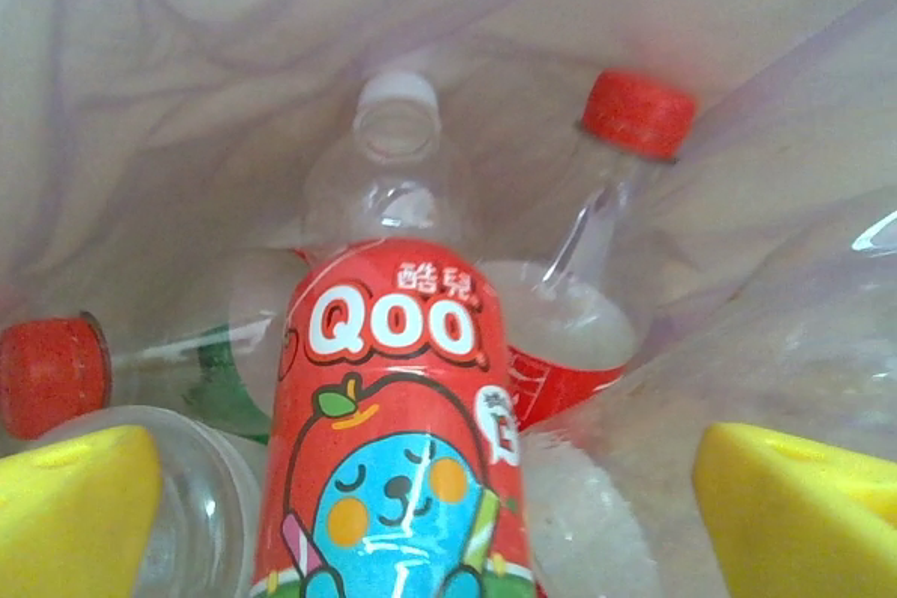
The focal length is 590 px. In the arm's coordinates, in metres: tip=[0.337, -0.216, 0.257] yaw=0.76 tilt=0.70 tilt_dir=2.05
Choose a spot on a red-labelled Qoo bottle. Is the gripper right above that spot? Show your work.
Red-labelled Qoo bottle: at (393, 433)
Going straight down, the gripper lands at: (394, 437)
Error right in the picture ≈ 0.001 m
Error up in the picture ≈ 0.001 m
Picture right, in the arm's axes = (cos(yaw), sin(yaw)) = (cos(0.76), sin(0.76)) = (0.725, 0.689)
Picture up, in the arm's axes = (-sin(yaw), cos(yaw)) = (-0.689, 0.725)
Move = error right × picture right + error up × picture up = 0.001 × (0.725, 0.689) + 0.001 × (-0.689, 0.725) = (0.000, 0.001) m
Goal = tip + move = (0.337, -0.216) + (0.000, 0.001) = (0.337, -0.215) m
Length of the move = √(0.000² + 0.001²) = 0.001 m
Lined up (within 0.02 m)? 0.001 < 0.02, so yes
